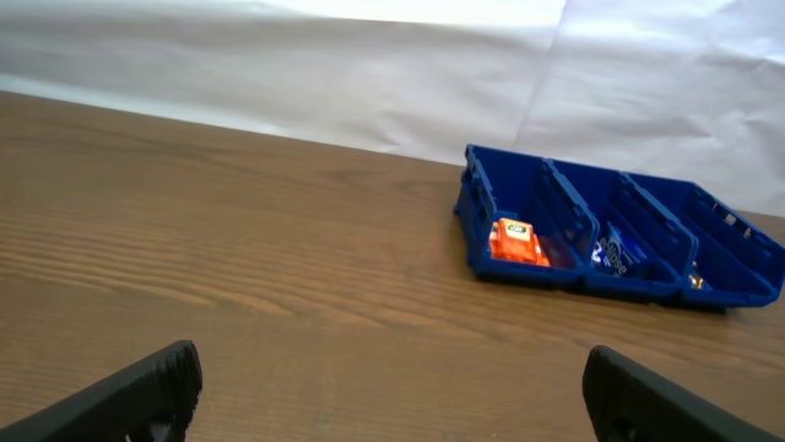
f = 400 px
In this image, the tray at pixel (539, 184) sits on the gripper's right.
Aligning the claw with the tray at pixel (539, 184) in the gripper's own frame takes 0.158 meters right and 0.096 meters down.
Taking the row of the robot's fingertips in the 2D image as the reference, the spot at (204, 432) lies below it.
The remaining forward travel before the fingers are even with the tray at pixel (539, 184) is 0.377 meters.
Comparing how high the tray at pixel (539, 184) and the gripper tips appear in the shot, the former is higher.
